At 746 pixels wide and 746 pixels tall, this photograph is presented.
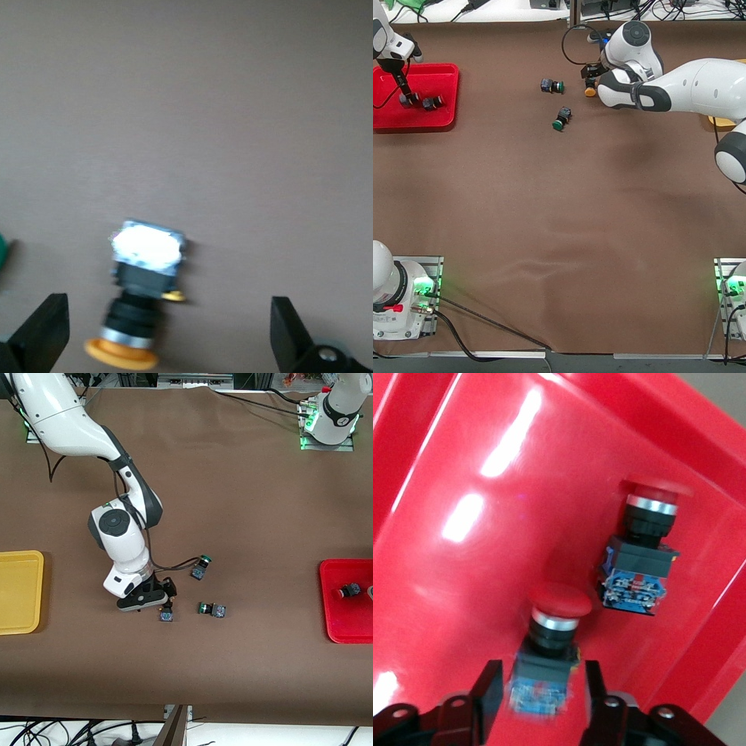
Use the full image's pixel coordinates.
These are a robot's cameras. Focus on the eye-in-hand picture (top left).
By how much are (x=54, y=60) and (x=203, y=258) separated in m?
0.188

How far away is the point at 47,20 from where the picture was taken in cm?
27.6

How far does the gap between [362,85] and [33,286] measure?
25.8cm

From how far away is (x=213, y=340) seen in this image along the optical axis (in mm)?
205

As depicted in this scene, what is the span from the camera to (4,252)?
0.225 m

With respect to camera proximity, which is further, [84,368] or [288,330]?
[84,368]

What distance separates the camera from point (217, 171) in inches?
9.01

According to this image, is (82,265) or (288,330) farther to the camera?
(82,265)

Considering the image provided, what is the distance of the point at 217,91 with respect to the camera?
243 millimetres

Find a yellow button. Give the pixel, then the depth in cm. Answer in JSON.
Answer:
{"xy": [138, 305], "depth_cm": 18.9}

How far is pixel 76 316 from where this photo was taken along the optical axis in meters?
0.218

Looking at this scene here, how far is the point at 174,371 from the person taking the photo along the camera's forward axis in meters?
0.204

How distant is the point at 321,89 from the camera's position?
234 mm

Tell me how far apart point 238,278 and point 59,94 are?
18.4cm

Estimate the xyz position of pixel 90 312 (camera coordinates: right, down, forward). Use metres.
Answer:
(-0.060, 0.079, 0.218)

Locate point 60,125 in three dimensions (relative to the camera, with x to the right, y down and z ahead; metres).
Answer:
(-0.091, -0.045, 0.251)

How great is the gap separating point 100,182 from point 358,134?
0.577 ft

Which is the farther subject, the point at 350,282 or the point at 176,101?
the point at 176,101
